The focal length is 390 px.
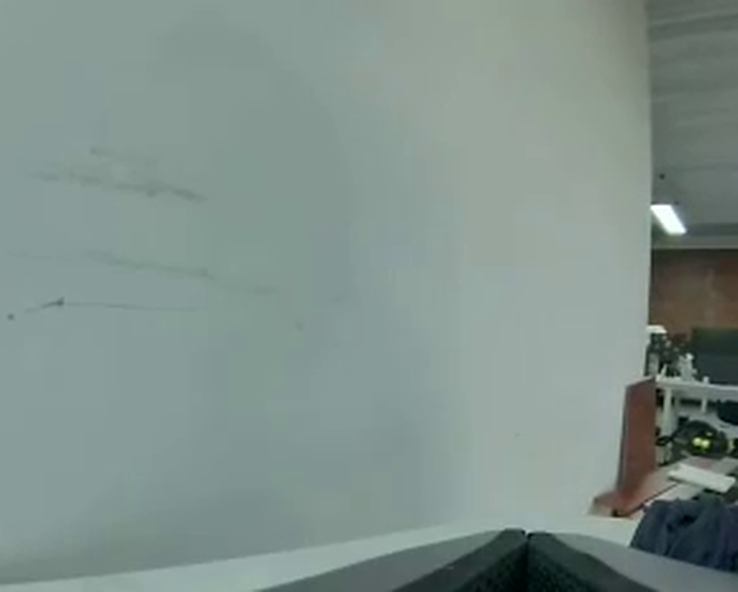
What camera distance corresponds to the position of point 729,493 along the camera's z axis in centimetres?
72.6

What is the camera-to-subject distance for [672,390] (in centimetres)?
253.0

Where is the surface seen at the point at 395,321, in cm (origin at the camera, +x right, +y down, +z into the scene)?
(2.9, 2.8, 44.0)

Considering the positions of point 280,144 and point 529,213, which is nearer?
point 280,144

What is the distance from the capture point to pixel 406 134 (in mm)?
451

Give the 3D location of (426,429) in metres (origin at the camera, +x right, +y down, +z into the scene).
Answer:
(0.065, 0.165, 0.465)

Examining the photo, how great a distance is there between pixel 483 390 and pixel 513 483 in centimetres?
20.7

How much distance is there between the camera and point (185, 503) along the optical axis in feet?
0.98

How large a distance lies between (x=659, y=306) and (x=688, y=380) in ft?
6.40

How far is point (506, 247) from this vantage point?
0.58m

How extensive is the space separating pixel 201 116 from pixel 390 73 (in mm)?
222

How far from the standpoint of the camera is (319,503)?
14.49 inches

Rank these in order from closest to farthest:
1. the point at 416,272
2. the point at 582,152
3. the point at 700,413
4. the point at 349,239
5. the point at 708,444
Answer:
1. the point at 349,239
2. the point at 416,272
3. the point at 582,152
4. the point at 708,444
5. the point at 700,413

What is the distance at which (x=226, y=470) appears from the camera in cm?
32.2

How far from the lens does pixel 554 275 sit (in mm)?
681

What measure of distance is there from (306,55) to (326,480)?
16.25 inches

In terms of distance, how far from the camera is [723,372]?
215.8 cm

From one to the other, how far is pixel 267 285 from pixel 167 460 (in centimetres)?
16.1

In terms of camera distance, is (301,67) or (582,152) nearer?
(301,67)

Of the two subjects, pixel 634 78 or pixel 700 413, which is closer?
pixel 634 78

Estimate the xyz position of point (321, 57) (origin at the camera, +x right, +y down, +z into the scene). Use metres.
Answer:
(-0.059, -0.235, 0.380)

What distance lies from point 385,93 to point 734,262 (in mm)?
5335

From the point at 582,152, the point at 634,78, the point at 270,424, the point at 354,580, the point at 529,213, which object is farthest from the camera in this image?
the point at 634,78
